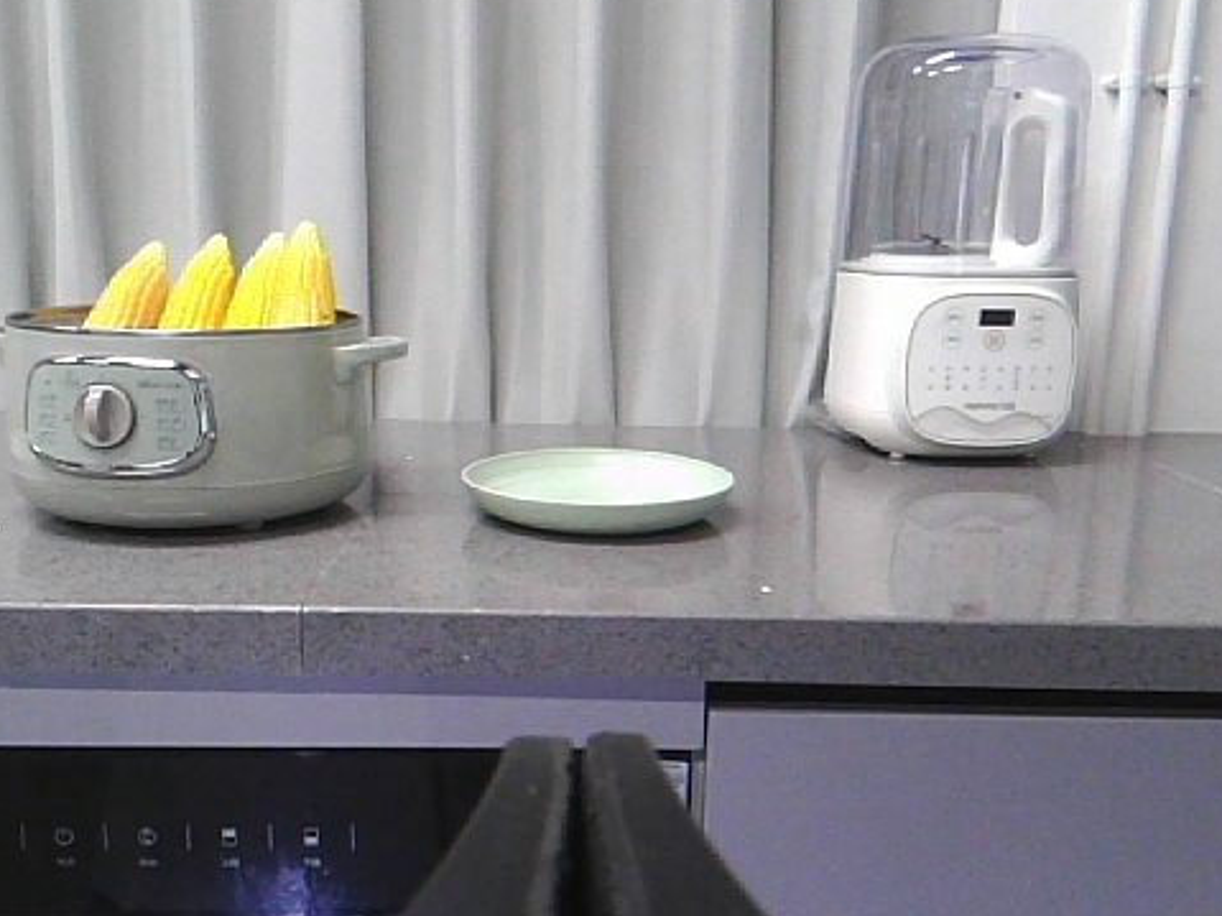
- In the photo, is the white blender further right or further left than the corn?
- Right
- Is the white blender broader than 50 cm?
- No
